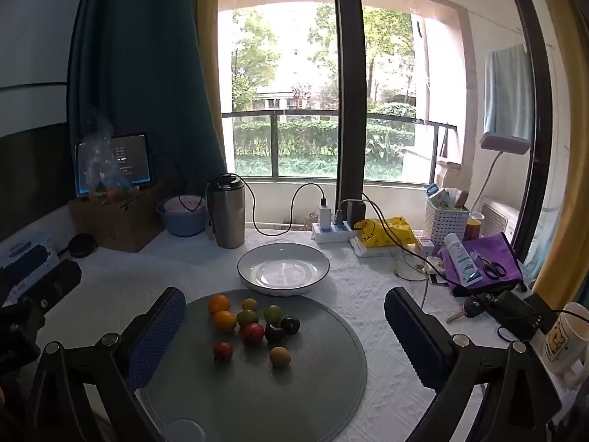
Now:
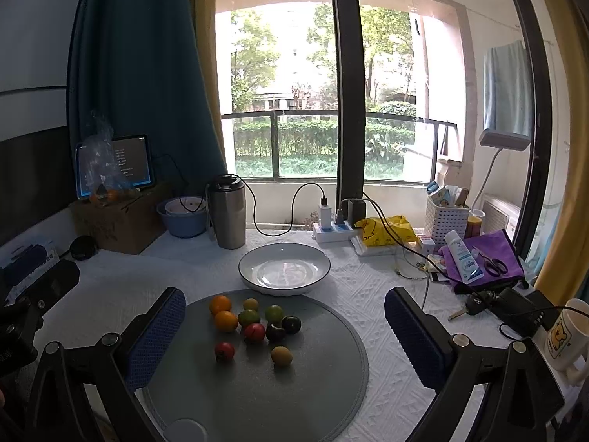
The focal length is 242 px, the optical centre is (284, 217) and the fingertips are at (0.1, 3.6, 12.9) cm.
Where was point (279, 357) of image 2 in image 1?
[278, 357]
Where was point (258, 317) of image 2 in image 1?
[257, 317]
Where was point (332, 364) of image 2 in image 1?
[331, 364]
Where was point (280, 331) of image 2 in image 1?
[278, 332]
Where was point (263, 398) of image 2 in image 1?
[262, 398]
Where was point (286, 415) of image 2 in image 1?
[285, 415]
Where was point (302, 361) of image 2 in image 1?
[300, 362]
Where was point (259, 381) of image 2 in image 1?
[257, 382]
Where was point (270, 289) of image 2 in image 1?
[269, 289]
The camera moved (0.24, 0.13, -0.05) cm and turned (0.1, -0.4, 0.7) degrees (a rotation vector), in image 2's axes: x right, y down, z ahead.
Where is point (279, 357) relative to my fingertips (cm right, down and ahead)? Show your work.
Match in image 1: (278, 357)
Lens distortion: too large to triangulate
Depth by eye ≈ 27.1 cm
Right of the camera ≈ -0.6 cm
Down from the camera ≈ 17.7 cm
From the fingertips = (right, down, depth) − fingertips = (-0.6, 17.7, 27.1) − (0.1, 3.6, 12.9) = (-0.7, 14.1, 14.2) cm
Between the fingers? no
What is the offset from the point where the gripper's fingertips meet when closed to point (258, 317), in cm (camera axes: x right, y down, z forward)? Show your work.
Match in image 1: (257, 317)
Lens distortion: small
Without the rotation = (257, 317) rotated by (-0.1, 0.4, -0.7) degrees = (260, 318)
Parallax in x = 260 − 258 = 2 px, too small to triangulate
Depth by eye ≈ 33.9 cm
Right of the camera ≈ -3.9 cm
Down from the camera ≈ 14.9 cm
From the fingertips = (right, down, depth) − fingertips = (-3.9, 14.9, 33.9) − (0.1, 3.6, 12.9) = (-4.0, 11.3, 21.0) cm
Between the fingers? no
